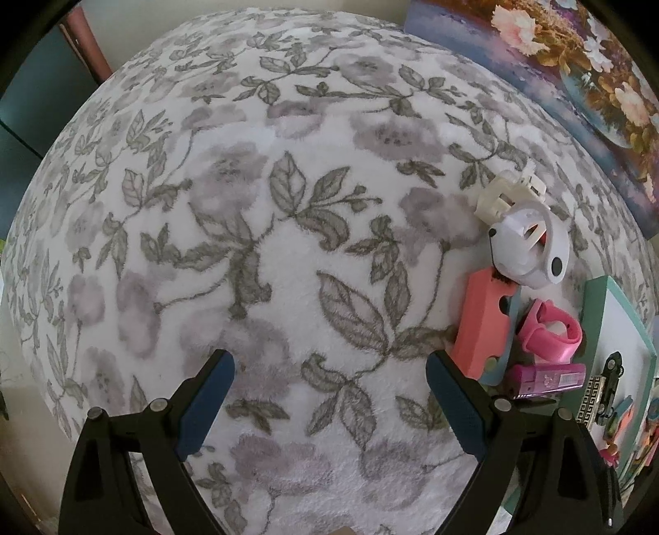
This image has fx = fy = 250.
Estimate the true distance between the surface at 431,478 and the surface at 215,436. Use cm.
14.8 centimeters
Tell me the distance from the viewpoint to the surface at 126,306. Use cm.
14.4 centimeters
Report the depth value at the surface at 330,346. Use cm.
14.3 centimeters
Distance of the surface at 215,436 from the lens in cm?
13.0 centimeters
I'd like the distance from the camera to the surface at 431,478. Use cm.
12.5 centimeters
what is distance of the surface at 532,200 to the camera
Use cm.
11.6 centimeters
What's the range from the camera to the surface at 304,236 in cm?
15.5 centimeters
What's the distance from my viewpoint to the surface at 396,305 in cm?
14.8 centimeters
